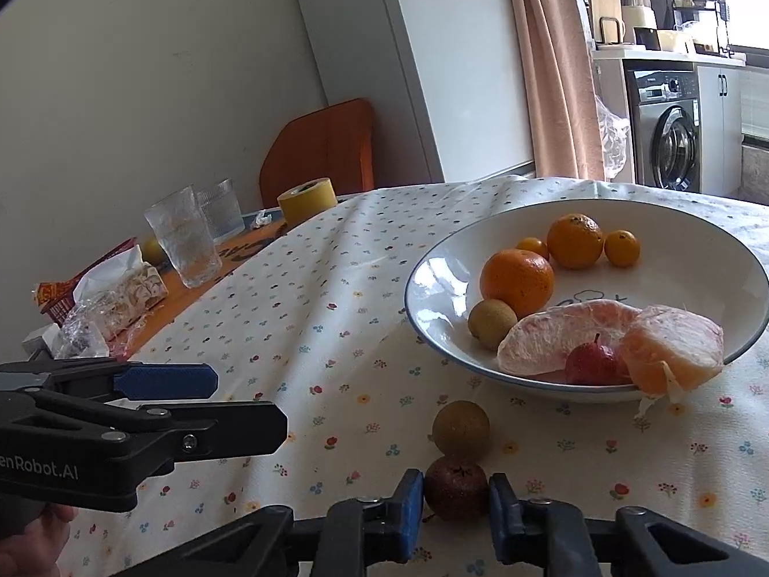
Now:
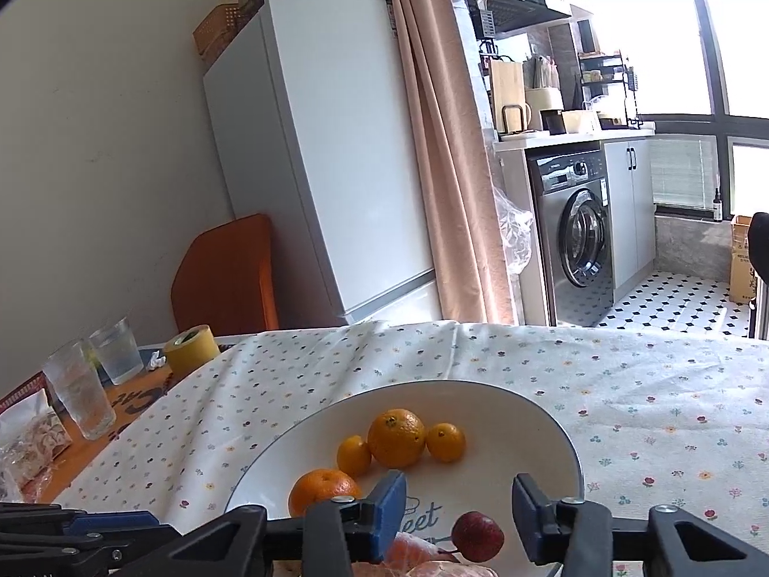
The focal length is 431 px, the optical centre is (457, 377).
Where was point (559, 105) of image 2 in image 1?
[652, 24]
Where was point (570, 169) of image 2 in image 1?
[665, 85]
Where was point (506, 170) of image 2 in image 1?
[603, 78]
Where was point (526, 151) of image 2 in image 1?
[623, 62]
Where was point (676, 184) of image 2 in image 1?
[764, 117]
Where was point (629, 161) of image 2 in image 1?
[720, 87]
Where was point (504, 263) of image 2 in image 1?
[601, 164]
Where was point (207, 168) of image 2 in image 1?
[298, 58]
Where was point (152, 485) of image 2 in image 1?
[281, 304]
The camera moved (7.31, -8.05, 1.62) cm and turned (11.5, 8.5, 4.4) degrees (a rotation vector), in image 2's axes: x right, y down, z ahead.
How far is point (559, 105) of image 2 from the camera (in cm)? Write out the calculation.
In image 1: (652, 24)
Lens distortion: too large to triangulate
Depth by eye ≈ 177.0 cm
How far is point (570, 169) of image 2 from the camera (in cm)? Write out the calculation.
In image 1: (665, 85)
Lens distortion: too large to triangulate
Depth by eye ≈ 157.7 cm
